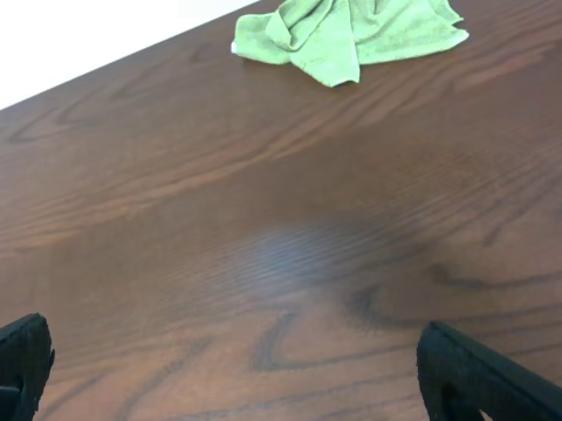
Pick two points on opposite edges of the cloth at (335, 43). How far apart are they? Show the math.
Actual size ≈ 29.0 cm
Opposite edges: (233, 43), (459, 43)
Size in pixels = 459 - 233 = 226 px
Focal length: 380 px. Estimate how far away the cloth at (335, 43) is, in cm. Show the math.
Distance from the camera = focal length · actual size / size in pixels = 380 · 29.0 / 226 = 48.8 cm
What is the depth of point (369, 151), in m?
0.415
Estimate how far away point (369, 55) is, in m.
0.475
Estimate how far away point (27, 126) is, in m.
0.639
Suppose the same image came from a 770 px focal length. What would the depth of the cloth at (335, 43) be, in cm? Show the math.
Distance from the camera = focal length · actual size / size in pixels = 770 · 29.0 / 226 = 98.8 cm
